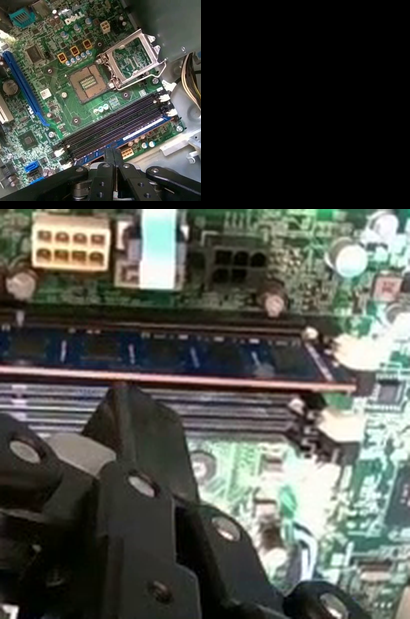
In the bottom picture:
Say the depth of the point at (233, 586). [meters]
0.108 meters

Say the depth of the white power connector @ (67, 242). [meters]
0.188 meters

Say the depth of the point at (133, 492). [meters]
0.119 meters

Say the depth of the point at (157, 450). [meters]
0.142 meters

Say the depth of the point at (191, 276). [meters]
0.207 meters

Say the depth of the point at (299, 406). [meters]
0.223 meters

